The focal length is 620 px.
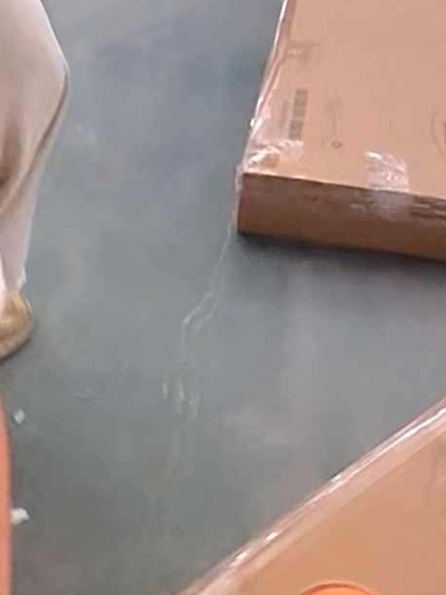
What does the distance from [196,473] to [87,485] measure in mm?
103

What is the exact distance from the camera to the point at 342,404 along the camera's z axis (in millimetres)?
651

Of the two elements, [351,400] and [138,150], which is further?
[138,150]

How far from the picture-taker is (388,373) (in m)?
0.682

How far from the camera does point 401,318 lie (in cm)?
74.1

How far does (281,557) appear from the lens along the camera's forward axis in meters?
0.452

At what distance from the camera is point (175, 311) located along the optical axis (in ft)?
2.538

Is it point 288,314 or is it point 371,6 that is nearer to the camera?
point 288,314

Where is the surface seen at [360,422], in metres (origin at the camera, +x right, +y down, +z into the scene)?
(0.142, 0.129, 0.633)

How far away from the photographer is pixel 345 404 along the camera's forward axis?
651 mm

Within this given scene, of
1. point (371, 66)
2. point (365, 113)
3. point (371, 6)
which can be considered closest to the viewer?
point (365, 113)

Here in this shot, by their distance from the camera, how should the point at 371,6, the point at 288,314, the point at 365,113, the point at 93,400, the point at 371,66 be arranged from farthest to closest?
the point at 371,6 > the point at 371,66 > the point at 365,113 > the point at 288,314 > the point at 93,400

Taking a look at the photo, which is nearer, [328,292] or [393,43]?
[328,292]

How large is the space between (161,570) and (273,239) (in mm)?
458

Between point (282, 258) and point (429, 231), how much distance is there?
0.606ft

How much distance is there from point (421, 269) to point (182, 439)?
0.396 m

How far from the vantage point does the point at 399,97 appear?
0.911 metres

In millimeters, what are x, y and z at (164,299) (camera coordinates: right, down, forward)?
(-73, 3, 786)

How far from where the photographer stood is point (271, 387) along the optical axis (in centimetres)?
66.7

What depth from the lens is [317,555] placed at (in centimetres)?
45.1

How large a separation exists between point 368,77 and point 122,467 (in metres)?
0.728

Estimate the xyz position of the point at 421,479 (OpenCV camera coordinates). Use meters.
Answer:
(0.157, 0.144, 0.482)

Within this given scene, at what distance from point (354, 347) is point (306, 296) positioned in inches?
3.65
